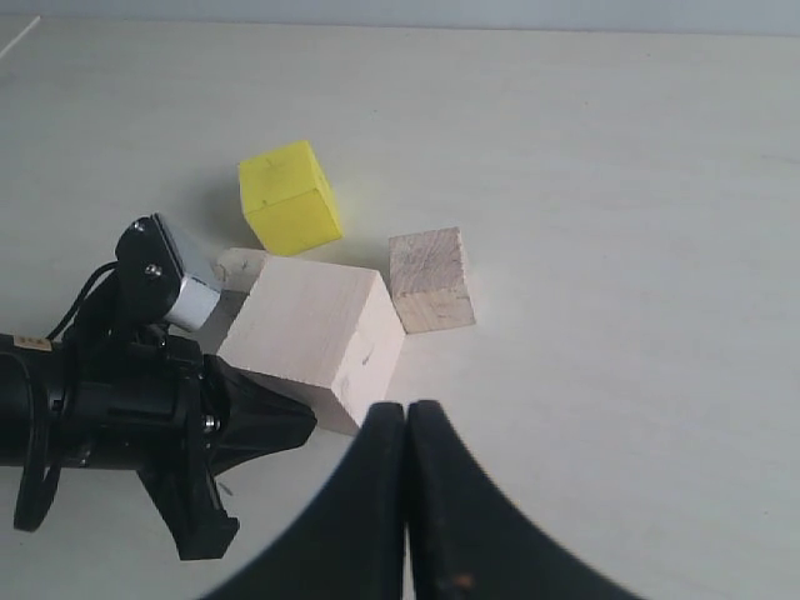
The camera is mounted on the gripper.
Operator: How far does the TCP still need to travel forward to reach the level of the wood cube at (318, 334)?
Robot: 22.5 cm in the pointing direction.
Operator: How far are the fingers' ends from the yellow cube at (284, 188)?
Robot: approx 37.0 cm
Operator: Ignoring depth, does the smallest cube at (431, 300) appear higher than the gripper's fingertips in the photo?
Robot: Yes.
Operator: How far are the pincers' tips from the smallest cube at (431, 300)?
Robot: About 28.8 cm.
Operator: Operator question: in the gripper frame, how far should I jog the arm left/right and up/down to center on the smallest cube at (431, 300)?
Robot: Move the gripper 2.4 cm right and 8.4 cm down.
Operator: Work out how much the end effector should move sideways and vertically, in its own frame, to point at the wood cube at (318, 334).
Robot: Aligning the claw with the wood cube at (318, 334) in the gripper frame takes 4.5 cm left and 8.5 cm down.
